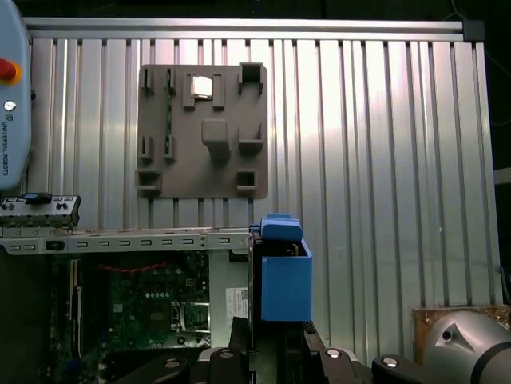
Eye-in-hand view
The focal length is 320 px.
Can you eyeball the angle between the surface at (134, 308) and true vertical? Roughly 89°
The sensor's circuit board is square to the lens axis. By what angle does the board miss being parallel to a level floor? Roughly 6°
